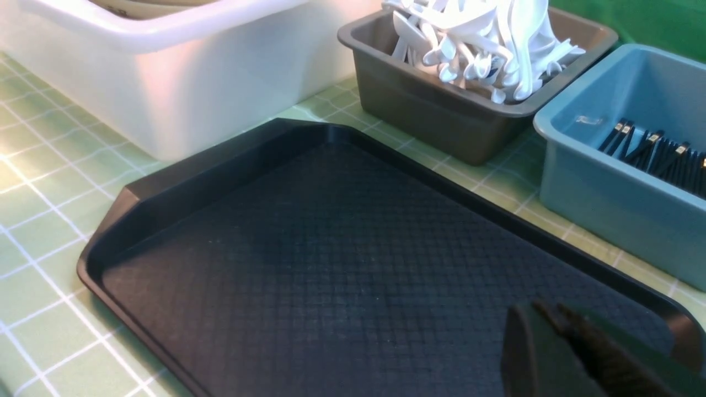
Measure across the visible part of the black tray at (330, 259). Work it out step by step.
True span ≈ 40.7 cm
Edge pixels: (79, 258), (595, 258)
Apparent span = 595 - 79 = 516 px
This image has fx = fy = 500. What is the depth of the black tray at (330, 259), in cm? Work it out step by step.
Distance from the camera = focal length · true span / apparent span = 500 · 40.7 / 516 = 39.4 cm
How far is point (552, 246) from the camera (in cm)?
43.6
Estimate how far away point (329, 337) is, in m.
0.354
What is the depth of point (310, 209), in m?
0.451
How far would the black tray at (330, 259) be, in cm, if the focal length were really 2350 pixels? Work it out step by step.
Distance from the camera = focal length · true span / apparent span = 2350 · 40.7 / 516 = 185.4 cm
